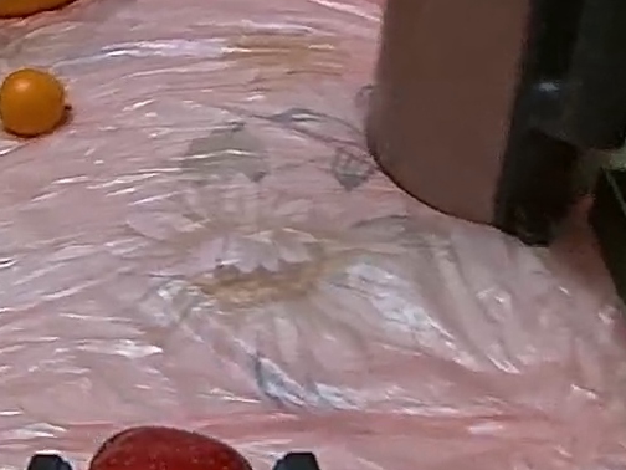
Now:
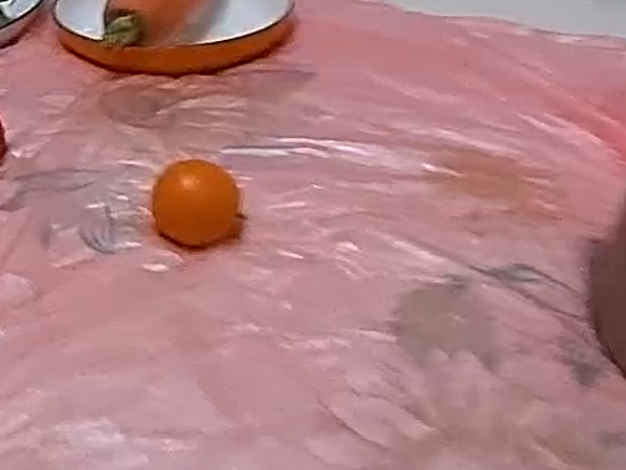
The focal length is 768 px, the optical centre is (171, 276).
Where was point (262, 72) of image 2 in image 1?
[97, 1]
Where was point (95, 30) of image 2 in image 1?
out of view
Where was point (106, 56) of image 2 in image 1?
out of view
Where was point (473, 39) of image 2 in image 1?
out of view
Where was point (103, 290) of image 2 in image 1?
out of view
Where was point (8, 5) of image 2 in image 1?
out of view
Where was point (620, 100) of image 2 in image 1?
out of view
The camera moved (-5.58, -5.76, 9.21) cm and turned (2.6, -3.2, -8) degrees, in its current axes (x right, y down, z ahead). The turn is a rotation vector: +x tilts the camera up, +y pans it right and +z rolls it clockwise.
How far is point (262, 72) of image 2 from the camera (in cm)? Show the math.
Same point in image 1: (97, 1)
Lens distortion: too large to triangulate
Depth ≈ 47.2 cm
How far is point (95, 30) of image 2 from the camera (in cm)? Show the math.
Same point in image 1: out of view, so can't triangulate
Depth ≈ 50.3 cm
